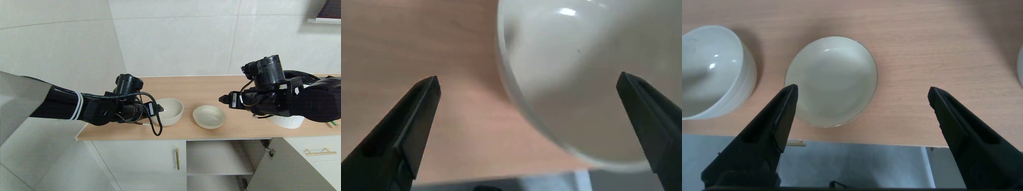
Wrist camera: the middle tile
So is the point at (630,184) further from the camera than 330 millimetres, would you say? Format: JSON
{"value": true}
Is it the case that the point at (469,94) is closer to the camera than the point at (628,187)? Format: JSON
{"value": true}
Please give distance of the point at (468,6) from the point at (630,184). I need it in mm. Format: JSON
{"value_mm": 768}
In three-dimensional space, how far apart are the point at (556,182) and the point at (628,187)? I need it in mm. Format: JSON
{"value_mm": 329}
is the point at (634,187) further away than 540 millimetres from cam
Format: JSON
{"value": true}
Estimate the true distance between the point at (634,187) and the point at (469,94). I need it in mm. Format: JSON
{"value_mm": 739}
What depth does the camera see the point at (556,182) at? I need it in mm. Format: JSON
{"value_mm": 1015}
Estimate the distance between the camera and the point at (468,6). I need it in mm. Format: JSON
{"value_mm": 177}
